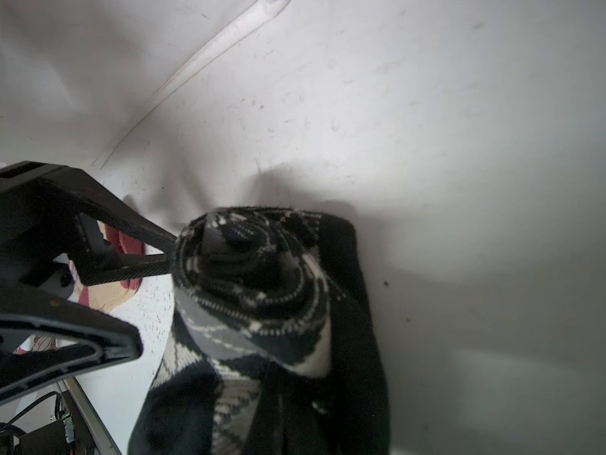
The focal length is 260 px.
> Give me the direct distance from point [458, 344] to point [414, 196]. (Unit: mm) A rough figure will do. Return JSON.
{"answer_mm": 42}
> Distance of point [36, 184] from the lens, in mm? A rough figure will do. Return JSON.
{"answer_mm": 117}
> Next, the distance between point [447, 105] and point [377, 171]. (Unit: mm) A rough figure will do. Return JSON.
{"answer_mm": 24}
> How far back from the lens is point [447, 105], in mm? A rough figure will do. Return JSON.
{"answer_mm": 73}
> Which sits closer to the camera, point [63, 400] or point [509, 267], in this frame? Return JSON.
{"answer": "point [509, 267]"}
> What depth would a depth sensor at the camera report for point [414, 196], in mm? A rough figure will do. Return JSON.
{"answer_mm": 79}
